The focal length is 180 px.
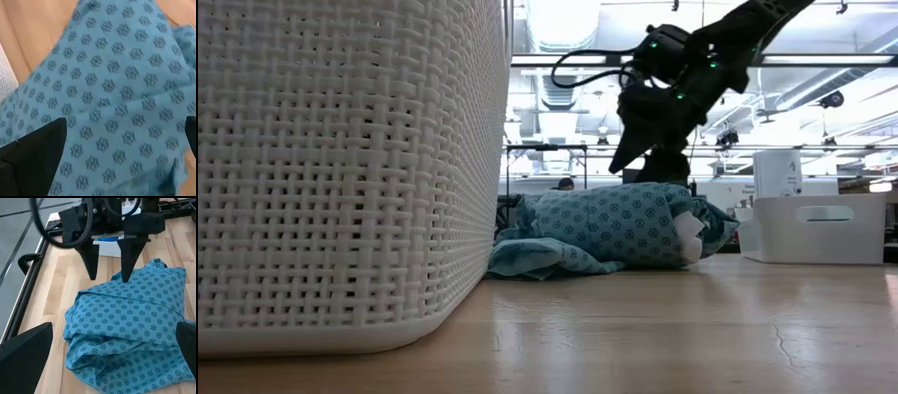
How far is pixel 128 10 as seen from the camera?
150mm

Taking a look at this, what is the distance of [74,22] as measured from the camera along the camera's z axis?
0.173 meters

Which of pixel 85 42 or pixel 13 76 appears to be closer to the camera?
pixel 85 42

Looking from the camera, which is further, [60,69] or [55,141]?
[60,69]

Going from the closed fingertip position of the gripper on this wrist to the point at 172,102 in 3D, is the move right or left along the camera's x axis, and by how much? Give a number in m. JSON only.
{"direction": "right", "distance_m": 0.038}

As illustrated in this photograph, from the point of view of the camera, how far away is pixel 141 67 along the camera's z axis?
14.3 cm

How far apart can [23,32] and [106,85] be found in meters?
0.252

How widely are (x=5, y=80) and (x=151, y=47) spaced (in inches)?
8.68

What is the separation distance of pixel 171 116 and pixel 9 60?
29.4cm

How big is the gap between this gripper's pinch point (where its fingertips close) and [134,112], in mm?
37

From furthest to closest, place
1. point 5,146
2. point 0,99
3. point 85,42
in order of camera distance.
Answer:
point 0,99 → point 85,42 → point 5,146

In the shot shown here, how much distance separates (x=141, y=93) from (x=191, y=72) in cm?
4.3

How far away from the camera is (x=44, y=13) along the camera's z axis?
0.324 meters

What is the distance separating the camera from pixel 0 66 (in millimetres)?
277

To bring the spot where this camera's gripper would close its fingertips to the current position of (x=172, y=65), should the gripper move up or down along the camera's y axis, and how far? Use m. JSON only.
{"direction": "up", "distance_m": 0.044}

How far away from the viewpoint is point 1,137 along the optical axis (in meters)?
0.241

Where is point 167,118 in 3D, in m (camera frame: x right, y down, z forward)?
(0.056, 0.016, 0.137)

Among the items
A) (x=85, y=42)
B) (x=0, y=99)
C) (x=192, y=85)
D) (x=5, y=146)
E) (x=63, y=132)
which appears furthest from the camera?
(x=0, y=99)

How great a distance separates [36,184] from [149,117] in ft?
0.313

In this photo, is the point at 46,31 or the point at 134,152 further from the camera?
the point at 46,31

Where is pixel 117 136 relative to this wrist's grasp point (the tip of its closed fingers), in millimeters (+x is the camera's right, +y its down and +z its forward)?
(-4, 14, 40)

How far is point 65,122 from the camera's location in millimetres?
108

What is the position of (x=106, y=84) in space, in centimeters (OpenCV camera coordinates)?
(0.8, -1.2, 15.4)

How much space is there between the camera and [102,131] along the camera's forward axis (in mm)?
151

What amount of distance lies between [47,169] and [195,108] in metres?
0.117

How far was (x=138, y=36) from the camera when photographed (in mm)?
146

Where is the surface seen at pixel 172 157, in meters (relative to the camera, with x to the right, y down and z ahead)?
(0.061, 0.049, 0.141)
